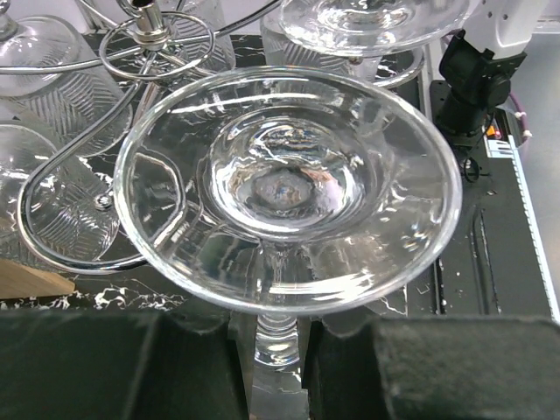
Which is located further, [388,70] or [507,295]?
[388,70]

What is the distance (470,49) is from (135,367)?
0.51 metres

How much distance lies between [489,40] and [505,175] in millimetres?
190

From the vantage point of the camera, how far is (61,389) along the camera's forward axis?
0.098 ft

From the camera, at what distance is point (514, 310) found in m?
0.39

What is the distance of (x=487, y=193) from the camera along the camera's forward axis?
473 millimetres

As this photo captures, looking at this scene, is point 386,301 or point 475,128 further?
point 475,128

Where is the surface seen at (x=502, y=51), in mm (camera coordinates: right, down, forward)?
(259, -189, 394)

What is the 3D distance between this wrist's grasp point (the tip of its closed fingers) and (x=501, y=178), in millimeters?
466

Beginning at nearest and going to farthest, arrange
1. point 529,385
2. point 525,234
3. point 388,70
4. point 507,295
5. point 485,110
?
point 529,385
point 507,295
point 525,234
point 485,110
point 388,70

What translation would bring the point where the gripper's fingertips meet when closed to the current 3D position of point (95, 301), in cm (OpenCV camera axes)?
(-24.0, 9.6, 29.2)

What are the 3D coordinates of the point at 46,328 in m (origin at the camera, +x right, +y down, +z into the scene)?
(-0.023, 0.011, 0.033)

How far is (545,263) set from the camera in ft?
1.38

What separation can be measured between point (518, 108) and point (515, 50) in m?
0.19

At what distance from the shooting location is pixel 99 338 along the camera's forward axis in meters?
0.03

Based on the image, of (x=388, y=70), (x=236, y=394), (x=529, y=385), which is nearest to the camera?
(x=529, y=385)

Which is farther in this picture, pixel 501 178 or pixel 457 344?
pixel 501 178

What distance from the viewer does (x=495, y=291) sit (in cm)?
40.6

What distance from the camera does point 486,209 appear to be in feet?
1.51

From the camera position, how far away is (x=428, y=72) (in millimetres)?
616

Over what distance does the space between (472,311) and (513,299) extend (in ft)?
0.17

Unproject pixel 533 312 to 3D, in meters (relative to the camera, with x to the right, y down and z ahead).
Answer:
(0.291, 0.115, 0.390)

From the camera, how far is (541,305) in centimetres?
39.3

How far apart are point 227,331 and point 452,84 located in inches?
19.86

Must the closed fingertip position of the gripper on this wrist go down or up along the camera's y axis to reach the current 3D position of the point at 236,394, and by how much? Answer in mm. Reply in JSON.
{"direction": "down", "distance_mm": 20}

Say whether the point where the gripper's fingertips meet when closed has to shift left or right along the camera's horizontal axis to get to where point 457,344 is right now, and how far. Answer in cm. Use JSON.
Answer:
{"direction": "right", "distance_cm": 1.9}

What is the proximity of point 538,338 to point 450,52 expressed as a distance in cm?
51.0
